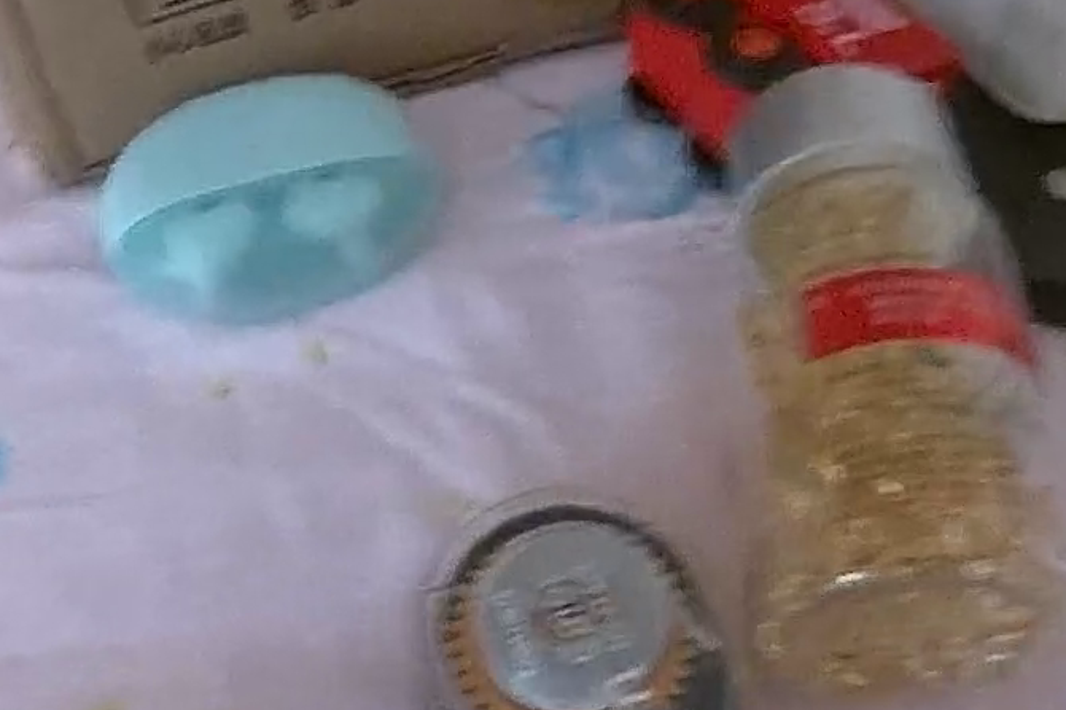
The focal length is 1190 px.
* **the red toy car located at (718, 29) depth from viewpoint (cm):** 20.0
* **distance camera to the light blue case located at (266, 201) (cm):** 19.1
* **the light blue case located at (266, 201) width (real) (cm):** 5.7
